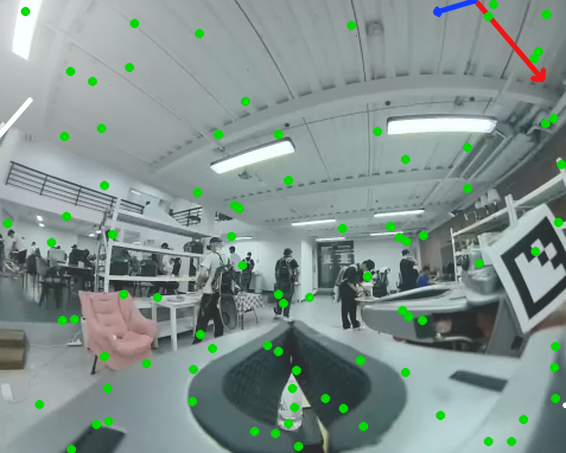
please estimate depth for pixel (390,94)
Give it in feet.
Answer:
4.2
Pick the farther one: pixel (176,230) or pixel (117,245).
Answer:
pixel (176,230)
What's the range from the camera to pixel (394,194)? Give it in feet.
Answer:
12.3
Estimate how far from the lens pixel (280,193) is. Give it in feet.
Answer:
12.2
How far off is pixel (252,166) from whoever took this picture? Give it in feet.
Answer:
9.6
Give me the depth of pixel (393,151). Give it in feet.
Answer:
7.7
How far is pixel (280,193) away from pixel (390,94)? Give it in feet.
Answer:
8.8
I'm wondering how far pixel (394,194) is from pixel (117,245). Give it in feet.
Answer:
16.9
